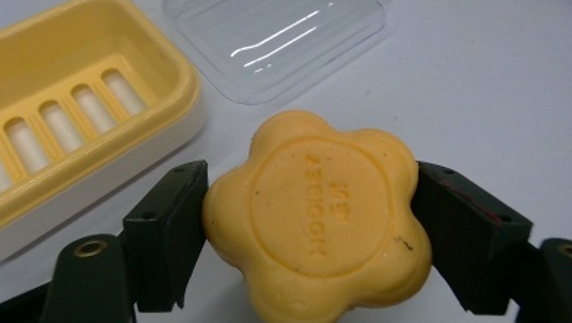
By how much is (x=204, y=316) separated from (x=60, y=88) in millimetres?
140

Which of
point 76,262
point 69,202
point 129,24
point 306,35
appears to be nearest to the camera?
point 76,262

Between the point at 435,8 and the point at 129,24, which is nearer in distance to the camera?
the point at 129,24

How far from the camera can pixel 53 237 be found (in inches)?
5.49

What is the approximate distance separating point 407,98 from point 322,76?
51 mm

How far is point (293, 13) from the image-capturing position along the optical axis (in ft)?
0.703

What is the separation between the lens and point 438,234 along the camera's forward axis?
8.2 cm

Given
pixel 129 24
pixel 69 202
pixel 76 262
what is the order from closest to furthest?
pixel 76 262
pixel 69 202
pixel 129 24

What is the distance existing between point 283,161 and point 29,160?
14.4 cm

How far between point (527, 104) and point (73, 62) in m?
0.256

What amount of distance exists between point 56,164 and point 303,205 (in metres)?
0.100

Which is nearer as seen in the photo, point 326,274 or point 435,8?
point 326,274

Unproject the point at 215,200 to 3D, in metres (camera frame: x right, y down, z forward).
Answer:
(-0.018, 0.010, 0.080)

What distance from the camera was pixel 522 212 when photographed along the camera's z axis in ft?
0.508

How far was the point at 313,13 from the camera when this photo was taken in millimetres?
215

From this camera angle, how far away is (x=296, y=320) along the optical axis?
6.7cm

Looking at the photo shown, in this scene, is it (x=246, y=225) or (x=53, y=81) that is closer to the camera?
(x=246, y=225)

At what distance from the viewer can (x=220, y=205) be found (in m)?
0.078

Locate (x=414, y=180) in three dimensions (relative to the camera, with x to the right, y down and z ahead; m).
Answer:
(0.035, 0.005, 0.087)

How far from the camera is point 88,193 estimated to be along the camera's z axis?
0.131 metres

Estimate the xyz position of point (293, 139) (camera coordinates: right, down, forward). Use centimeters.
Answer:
(0.2, -0.5, 7.9)

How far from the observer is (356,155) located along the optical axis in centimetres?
7.9

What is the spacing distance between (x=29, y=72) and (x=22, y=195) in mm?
83
